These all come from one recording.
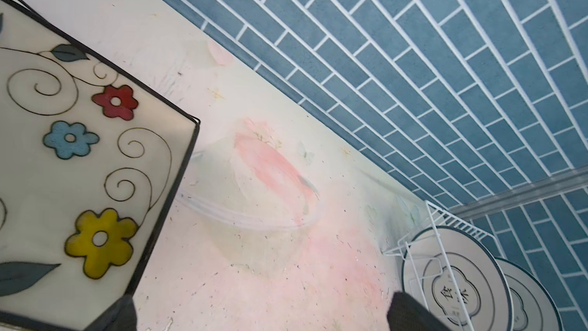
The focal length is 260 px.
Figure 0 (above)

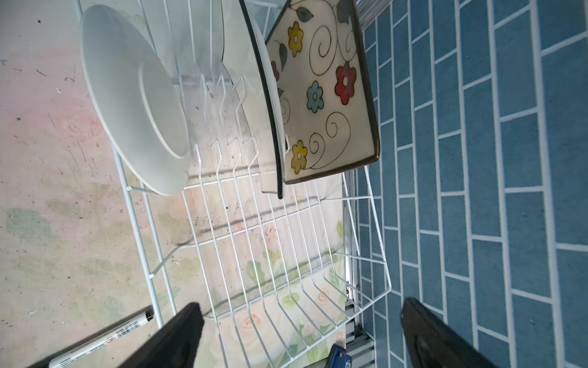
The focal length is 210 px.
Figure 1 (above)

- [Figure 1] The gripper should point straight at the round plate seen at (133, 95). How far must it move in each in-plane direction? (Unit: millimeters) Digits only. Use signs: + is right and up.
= [-144, 77]
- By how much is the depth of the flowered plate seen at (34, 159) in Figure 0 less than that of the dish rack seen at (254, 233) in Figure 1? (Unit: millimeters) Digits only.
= 176
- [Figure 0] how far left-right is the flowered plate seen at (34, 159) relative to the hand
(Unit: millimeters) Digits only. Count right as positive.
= -172
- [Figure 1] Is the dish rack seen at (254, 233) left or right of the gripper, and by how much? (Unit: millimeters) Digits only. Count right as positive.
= -77
